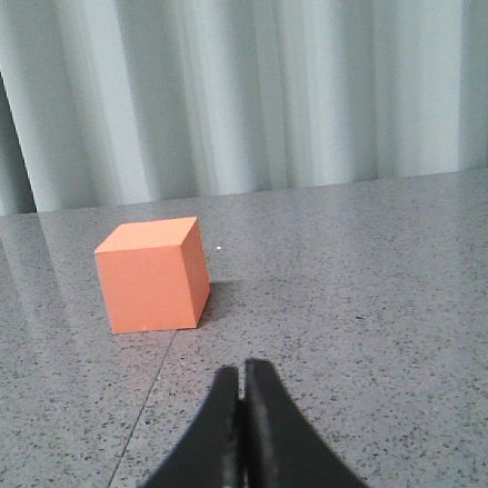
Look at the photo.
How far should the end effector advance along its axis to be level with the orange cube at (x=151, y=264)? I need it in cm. 23.7 cm ahead.
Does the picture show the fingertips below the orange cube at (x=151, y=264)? Yes.
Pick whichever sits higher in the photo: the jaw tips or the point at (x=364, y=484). In the photo, the jaw tips appear higher than the point at (x=364, y=484).
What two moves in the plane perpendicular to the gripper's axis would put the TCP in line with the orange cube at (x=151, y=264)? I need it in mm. You'd move 60 mm left and 62 mm down.
